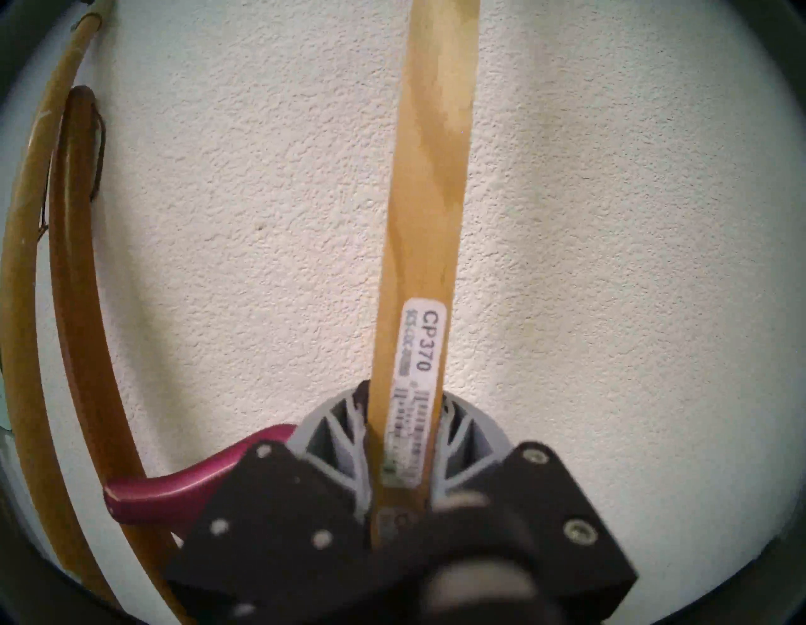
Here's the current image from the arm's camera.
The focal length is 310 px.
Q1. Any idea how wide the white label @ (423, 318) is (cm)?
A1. 1.2 centimetres

